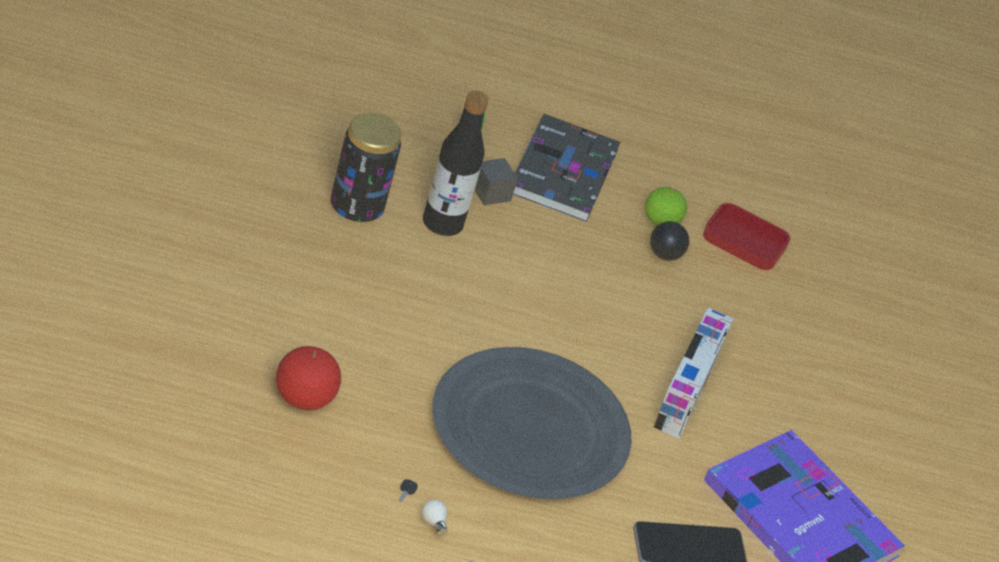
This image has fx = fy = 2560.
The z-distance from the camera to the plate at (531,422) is 336 cm.
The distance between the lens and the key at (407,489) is 323 cm.
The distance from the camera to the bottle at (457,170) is 351 cm.
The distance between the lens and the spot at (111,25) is 376 cm.
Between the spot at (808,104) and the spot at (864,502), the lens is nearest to the spot at (864,502).
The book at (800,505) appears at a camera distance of 334 cm.
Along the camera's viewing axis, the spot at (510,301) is 352 cm out.
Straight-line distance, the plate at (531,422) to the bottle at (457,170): 38 cm.
